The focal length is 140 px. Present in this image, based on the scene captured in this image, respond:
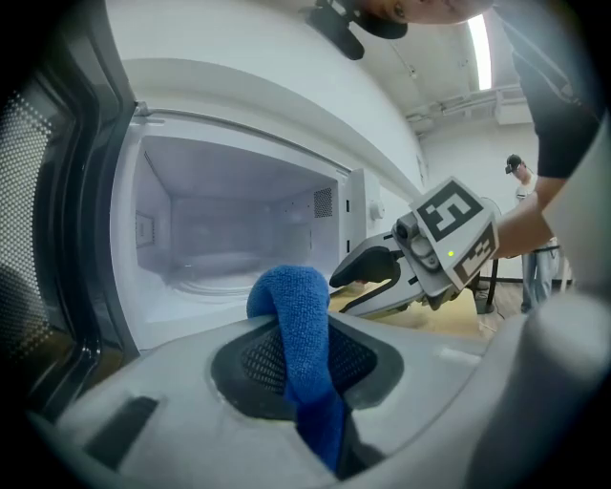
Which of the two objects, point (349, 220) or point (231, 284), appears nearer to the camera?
point (231, 284)

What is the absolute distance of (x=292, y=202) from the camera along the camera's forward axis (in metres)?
0.361

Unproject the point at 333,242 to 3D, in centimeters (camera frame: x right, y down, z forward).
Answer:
(5.4, 0.1, 27.0)

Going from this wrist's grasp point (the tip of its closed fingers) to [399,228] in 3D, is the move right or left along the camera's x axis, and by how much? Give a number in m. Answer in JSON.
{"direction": "right", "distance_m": 0.104}

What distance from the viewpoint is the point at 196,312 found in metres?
0.129

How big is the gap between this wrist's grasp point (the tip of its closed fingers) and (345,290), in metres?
0.204

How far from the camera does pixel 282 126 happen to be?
61.4 cm

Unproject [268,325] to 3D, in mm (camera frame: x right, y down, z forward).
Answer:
(-22, 49, 77)

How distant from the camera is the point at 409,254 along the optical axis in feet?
0.473

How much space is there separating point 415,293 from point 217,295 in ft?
0.751

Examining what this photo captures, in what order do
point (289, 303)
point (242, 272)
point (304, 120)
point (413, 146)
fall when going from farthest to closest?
point (413, 146), point (304, 120), point (242, 272), point (289, 303)

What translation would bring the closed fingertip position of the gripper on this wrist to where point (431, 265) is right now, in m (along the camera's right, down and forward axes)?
(0.119, -0.029, 0.006)

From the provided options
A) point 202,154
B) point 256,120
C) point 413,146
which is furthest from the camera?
point 413,146

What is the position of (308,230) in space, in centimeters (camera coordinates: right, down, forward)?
(0.8, -2.5, 31.9)

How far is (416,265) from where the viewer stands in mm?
132

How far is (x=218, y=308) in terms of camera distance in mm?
145

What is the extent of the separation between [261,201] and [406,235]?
15.13 inches

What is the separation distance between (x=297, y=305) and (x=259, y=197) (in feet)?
1.236

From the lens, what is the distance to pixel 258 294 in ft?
0.287

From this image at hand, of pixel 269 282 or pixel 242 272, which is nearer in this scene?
pixel 269 282

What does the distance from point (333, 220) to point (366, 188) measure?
0.089 metres

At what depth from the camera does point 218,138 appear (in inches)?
4.79

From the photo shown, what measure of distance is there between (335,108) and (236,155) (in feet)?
2.687

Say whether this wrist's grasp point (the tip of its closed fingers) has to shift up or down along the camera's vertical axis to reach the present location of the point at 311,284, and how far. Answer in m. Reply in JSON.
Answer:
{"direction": "up", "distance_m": 0.030}

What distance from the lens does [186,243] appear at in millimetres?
311

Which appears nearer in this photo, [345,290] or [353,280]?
[353,280]
